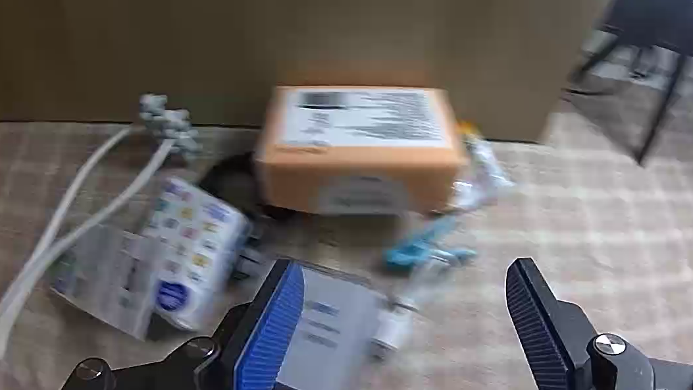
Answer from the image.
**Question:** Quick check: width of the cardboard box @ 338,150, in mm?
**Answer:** Probably around 115 mm.

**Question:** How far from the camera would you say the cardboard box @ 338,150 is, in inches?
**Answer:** The camera is 8.5 in from the cardboard box @ 338,150.

